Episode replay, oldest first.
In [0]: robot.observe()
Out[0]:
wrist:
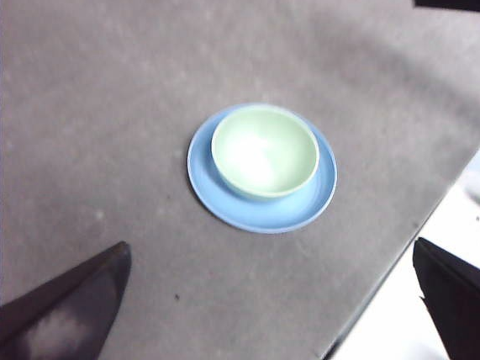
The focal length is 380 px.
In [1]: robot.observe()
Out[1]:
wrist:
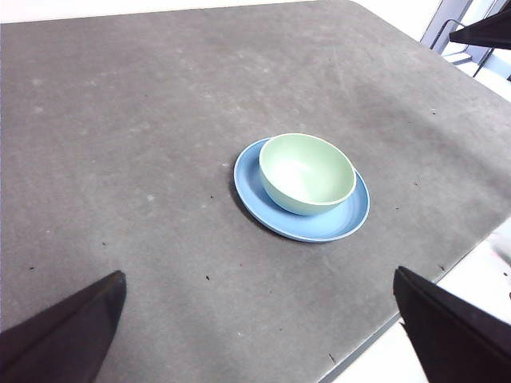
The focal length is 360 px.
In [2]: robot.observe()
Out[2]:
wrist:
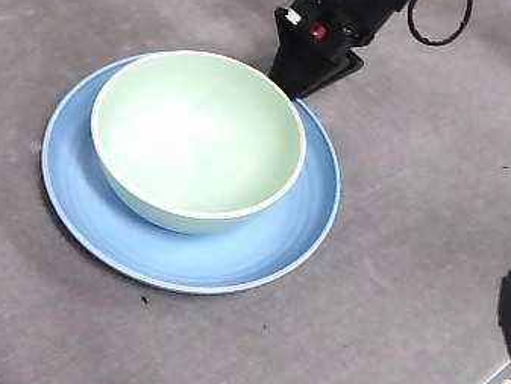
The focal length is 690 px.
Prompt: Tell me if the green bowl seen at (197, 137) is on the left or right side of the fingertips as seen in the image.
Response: left

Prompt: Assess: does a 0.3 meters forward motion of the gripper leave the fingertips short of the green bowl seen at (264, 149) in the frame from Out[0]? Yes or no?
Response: yes

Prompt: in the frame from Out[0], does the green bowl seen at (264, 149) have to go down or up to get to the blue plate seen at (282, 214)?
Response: down

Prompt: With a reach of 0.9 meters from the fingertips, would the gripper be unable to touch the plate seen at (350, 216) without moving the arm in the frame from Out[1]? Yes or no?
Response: no

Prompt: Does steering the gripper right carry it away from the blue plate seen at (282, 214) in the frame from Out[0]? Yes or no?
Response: no

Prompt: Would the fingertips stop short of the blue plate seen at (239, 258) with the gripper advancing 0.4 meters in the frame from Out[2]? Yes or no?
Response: no

